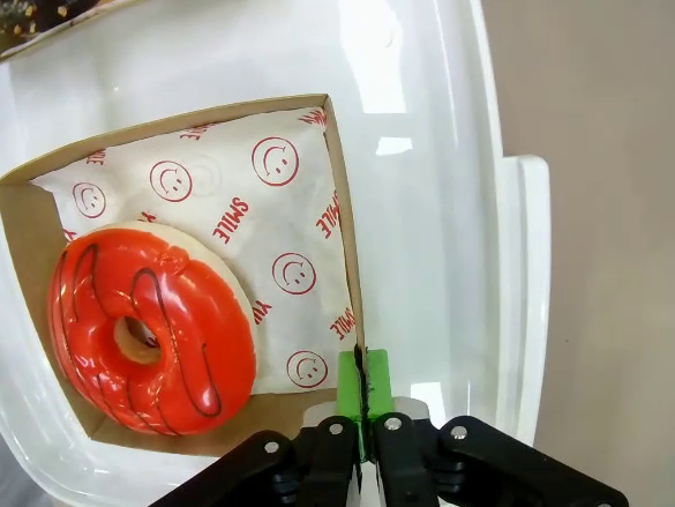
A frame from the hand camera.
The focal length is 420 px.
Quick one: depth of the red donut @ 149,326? around 13.9 cm
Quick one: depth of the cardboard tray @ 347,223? around 14.3 cm
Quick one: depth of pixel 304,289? around 16.4 cm
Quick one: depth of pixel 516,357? around 15.6 cm
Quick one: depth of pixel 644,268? around 16.4 cm
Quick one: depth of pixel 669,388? around 18.6 cm
